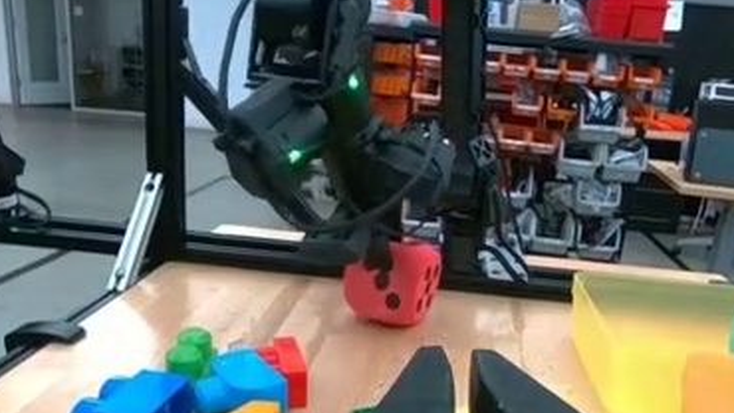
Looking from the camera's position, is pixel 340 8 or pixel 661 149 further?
pixel 661 149

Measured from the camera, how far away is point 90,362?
535 mm

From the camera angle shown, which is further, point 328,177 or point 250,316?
point 250,316

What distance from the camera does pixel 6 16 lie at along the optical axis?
5046mm

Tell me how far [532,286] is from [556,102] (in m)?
1.681

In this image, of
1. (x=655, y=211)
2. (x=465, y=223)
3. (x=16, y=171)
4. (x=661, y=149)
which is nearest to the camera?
(x=465, y=223)

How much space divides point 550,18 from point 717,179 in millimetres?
810

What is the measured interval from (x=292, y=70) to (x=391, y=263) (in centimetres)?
21.6

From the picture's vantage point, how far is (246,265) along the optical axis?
789 mm

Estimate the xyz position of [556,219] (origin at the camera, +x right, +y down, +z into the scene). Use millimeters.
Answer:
(706, 50, 2356)

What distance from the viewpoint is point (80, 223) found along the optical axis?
850mm

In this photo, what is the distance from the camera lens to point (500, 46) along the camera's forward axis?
2285mm

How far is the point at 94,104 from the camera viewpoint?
5416 mm

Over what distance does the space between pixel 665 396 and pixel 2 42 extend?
18.509 feet

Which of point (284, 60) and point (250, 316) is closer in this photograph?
point (284, 60)

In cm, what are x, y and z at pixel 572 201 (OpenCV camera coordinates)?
(74.1, -1.6, 228.2)

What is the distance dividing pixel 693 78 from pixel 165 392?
14.948 feet

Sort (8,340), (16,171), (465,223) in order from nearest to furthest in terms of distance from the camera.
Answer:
(8,340) < (465,223) < (16,171)

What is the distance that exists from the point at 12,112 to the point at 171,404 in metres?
5.958

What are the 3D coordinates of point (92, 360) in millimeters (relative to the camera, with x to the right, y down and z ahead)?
(-229, 129, 539)

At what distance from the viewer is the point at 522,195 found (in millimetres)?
2423

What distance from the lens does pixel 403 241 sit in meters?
0.621

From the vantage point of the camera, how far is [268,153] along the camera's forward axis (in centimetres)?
46.8
